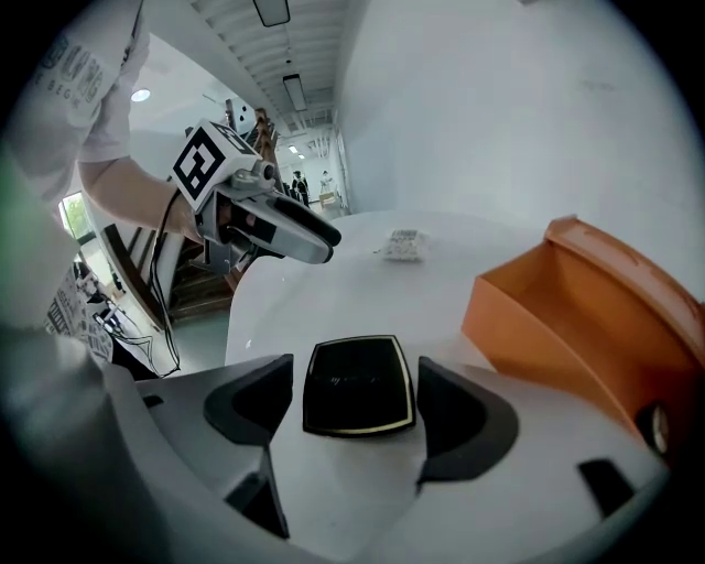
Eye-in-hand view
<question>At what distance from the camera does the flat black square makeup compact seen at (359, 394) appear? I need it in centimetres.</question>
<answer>9.2</answer>
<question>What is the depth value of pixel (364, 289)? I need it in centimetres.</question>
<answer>21.1</answer>
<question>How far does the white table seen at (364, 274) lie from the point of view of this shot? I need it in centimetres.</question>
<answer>23.7</answer>
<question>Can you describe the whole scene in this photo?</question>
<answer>A white table with a rounded edge stands beside a pale wall, with a black square item with gold trim, a small whitish packet and an open orange container on it. On the left, a person in a white shirt has a second gripper at their hand with a black-and-white marker cube on it. Behind them are a staircase and a long corridor with ceiling lights.</answer>
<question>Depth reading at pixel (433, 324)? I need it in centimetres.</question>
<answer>14.7</answer>
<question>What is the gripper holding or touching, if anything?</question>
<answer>A black, gold-trimmed square item is between its jaws, though firm contact isn't clear.</answer>
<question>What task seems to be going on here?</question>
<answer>Someone seems to be using two grippers to handle small items on a table, perhaps to put them in the open orange container.</answer>
